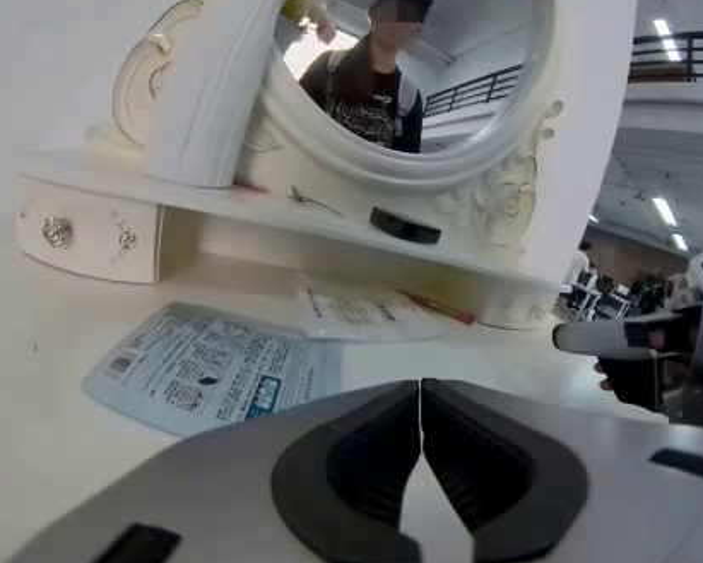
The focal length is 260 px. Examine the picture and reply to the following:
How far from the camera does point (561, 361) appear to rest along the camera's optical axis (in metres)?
0.272

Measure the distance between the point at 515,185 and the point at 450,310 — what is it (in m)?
0.251

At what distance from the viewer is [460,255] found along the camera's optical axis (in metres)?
0.278

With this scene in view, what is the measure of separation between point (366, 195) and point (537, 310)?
0.316 m

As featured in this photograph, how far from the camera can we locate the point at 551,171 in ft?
1.218

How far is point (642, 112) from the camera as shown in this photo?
3.662 ft

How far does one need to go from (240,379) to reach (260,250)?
201 millimetres

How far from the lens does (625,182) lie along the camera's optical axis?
7.870ft

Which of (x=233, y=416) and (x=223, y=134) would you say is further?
(x=223, y=134)

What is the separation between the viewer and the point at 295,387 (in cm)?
16.5

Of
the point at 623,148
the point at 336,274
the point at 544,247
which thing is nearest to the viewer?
the point at 336,274

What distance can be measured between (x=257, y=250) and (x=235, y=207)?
13.1 centimetres

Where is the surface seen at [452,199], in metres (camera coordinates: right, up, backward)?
(0.152, 0.128, -0.362)

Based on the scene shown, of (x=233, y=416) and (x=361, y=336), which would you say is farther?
(x=361, y=336)

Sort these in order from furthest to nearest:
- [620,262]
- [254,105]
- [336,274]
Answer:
[620,262]
[336,274]
[254,105]

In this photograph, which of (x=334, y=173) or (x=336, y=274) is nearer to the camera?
(x=334, y=173)

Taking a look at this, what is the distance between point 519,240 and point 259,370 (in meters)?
0.470

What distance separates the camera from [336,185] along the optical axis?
0.320m

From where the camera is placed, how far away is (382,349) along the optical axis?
0.753ft

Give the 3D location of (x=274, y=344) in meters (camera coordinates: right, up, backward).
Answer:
(-0.059, -0.048, -0.199)

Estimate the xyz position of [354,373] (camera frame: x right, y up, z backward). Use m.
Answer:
(0.001, -0.070, -0.193)

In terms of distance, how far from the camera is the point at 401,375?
0.668 feet

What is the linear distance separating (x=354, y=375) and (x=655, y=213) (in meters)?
5.317
